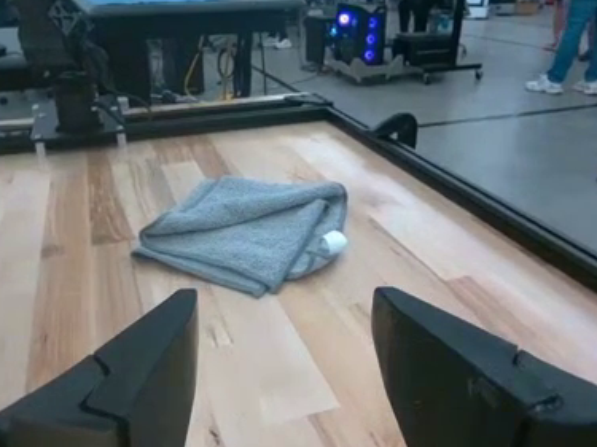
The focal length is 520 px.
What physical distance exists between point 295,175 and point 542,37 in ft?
18.411

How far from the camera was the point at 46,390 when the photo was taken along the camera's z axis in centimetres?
6.2

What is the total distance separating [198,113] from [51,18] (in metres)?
0.263

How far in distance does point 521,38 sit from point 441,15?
123.2 cm

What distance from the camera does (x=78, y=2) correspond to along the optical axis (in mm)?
1088

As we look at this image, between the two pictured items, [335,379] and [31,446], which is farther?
[335,379]

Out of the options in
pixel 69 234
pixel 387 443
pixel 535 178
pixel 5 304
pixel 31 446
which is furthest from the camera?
pixel 535 178

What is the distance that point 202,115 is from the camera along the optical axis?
0.790 meters

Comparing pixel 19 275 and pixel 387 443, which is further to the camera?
pixel 19 275

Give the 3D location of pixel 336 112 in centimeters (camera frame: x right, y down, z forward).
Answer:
(5.5, -16.8, 79.0)

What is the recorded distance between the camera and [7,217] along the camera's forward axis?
0.492 m

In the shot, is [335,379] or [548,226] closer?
[335,379]

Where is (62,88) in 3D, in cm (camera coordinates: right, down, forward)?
(-31.2, -18.0, 64.8)

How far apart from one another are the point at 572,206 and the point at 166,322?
2849 mm

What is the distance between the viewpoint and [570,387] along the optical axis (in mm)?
67

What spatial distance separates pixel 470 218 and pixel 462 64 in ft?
16.125

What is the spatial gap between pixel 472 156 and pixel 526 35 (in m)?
3.006

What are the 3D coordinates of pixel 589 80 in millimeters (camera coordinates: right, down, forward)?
(2200, -1097, 4199)

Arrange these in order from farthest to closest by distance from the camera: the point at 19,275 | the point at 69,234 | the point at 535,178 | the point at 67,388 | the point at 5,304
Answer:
the point at 535,178, the point at 69,234, the point at 19,275, the point at 5,304, the point at 67,388

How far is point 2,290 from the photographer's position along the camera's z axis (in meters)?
0.380

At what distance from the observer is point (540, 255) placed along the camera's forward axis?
0.456m

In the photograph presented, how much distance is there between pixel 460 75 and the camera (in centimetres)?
490.8

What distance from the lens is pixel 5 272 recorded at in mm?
402
